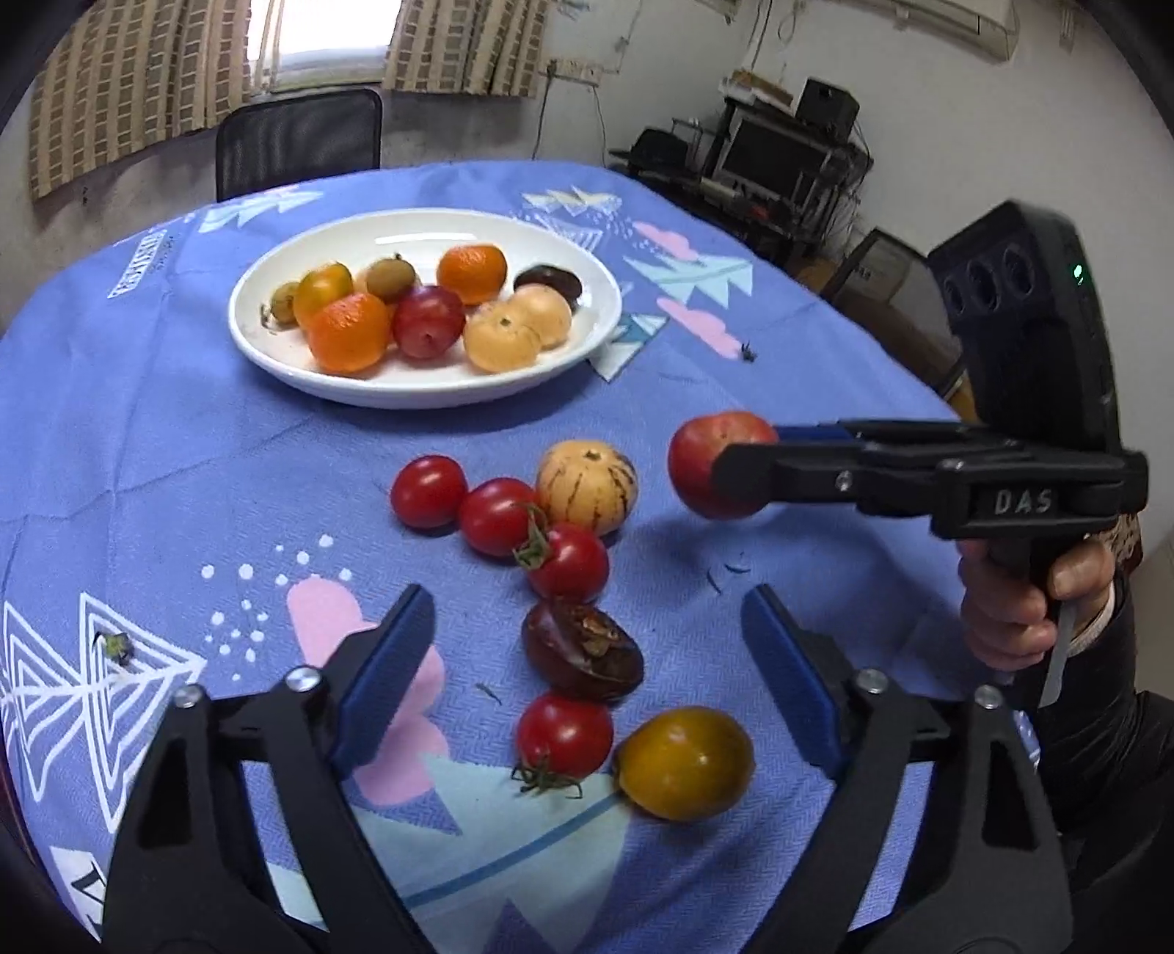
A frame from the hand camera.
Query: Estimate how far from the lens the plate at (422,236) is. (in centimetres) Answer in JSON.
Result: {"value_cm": 32.5}
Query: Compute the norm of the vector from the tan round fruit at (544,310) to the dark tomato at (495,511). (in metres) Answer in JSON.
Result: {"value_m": 0.135}
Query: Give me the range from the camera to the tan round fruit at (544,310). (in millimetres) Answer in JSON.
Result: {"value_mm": 246}
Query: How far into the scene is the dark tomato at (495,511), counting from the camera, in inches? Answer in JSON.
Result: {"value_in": 6.3}
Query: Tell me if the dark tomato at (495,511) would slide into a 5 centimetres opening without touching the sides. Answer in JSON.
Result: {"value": true}
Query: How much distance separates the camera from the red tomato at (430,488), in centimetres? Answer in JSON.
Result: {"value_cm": 16.4}
